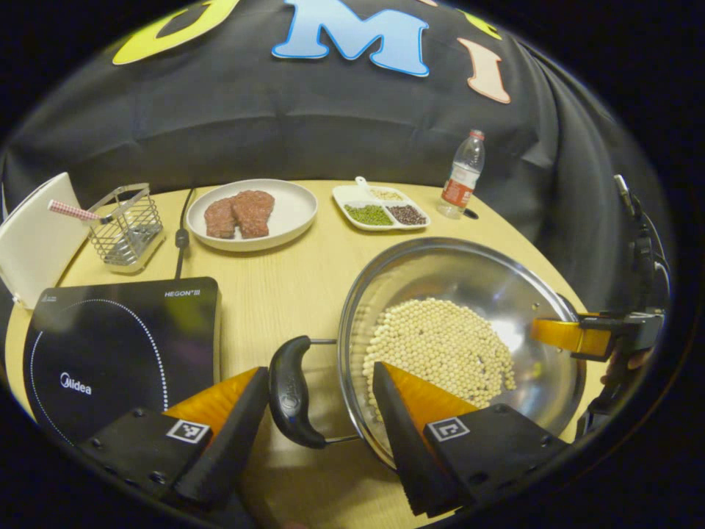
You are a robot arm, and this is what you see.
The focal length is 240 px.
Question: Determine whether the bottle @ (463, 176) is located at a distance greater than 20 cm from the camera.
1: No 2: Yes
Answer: 2

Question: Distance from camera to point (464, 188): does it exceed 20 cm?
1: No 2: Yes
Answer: 2

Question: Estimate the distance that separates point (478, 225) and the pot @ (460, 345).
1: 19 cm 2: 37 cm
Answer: 2

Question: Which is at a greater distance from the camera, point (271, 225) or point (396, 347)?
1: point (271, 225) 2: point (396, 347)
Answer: 1

